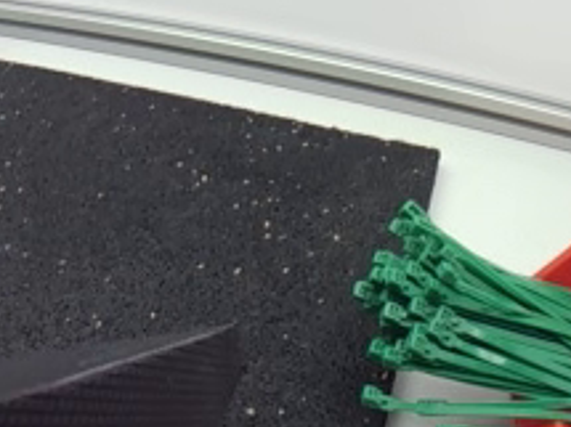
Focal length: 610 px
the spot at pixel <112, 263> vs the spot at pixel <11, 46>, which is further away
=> spot at pixel <11, 46>
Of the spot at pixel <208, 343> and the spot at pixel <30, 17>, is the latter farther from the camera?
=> Yes.
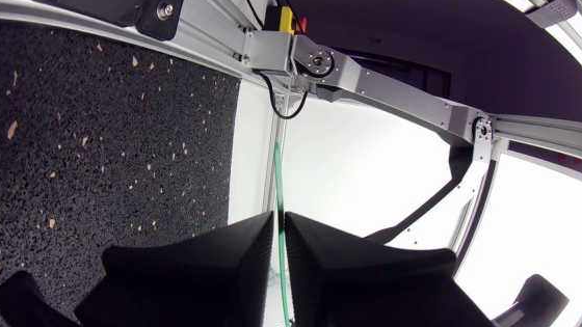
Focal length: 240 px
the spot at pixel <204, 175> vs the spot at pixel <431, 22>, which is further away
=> spot at pixel <431, 22>
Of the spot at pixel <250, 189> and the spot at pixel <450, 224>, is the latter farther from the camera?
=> Yes.
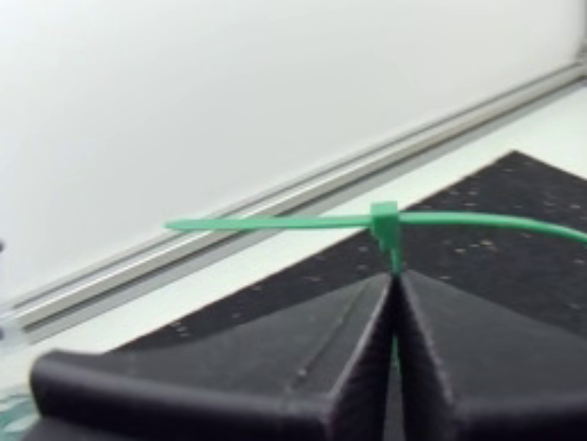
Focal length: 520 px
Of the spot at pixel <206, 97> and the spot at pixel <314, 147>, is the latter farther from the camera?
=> Yes.
